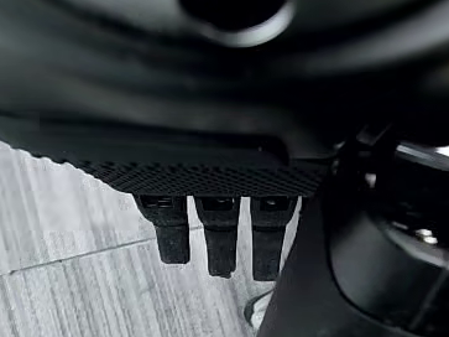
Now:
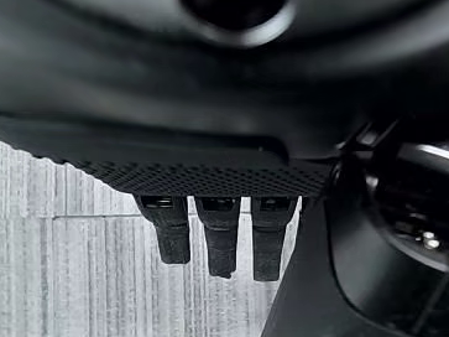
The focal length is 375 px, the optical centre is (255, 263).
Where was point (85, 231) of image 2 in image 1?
[45, 278]
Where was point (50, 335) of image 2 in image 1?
out of view
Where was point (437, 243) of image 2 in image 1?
on the gripper
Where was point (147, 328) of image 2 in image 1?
out of view
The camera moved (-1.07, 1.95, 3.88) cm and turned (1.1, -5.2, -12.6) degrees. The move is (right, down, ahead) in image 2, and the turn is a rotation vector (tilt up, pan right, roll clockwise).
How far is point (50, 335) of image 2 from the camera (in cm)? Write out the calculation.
Same point in image 1: out of view, so can't triangulate
Estimated depth ≈ 57.6 cm
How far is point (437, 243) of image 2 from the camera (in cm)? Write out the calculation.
Same point in image 1: it moves with the camera, so can't triangulate
Estimated depth ≈ 5.6 cm
